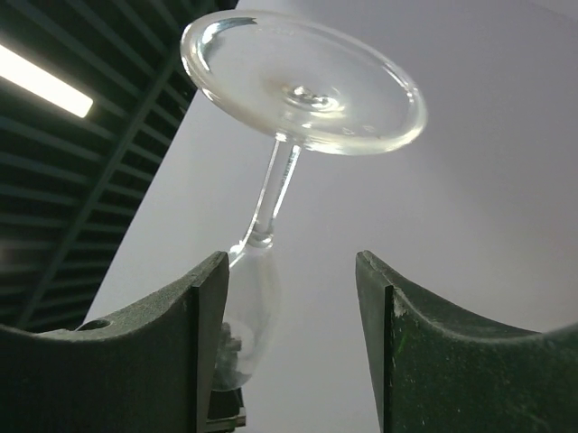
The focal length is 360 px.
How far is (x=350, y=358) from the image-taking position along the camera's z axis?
0.587 meters

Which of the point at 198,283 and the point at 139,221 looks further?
the point at 139,221

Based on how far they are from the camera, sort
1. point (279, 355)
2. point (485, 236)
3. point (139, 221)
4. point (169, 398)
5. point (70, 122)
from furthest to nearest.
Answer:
1. point (70, 122)
2. point (139, 221)
3. point (279, 355)
4. point (485, 236)
5. point (169, 398)

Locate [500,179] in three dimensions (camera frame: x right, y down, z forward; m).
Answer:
(0.325, -0.067, 0.555)

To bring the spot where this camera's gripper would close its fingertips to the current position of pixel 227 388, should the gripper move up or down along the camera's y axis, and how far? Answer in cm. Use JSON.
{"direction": "down", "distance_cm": 9.7}

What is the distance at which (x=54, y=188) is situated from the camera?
201.4 cm

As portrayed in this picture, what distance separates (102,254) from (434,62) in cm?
280.1

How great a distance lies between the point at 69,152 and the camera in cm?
196.1

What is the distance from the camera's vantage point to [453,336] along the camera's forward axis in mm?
61

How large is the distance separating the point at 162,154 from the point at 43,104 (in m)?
1.076

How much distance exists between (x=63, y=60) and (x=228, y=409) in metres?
1.978

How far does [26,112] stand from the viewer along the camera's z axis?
1.640 meters

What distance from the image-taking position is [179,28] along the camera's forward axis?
2.179 meters

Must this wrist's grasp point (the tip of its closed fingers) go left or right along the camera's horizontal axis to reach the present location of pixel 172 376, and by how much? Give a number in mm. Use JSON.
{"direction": "left", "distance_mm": 27}

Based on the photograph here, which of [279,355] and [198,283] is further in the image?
[279,355]

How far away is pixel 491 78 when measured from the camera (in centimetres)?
56.2

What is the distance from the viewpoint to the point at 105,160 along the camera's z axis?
223.0cm

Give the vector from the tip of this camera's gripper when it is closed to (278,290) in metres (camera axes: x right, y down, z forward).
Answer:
(-0.027, 0.105, 0.466)

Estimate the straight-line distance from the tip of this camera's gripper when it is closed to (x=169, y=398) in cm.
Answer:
7.9

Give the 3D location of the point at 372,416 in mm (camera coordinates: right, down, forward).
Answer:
(126, 318, 572)

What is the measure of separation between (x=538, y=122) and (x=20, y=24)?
6.089 ft

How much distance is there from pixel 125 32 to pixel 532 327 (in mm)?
2183

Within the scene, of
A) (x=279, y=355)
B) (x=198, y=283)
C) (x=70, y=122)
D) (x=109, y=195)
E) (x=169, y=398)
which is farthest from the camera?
(x=109, y=195)

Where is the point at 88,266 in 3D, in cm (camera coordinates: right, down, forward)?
(-155.2, 33.9, 263.7)

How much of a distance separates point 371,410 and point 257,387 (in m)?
0.195

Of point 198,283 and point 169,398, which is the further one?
point 198,283

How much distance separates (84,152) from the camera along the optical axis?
6.720ft
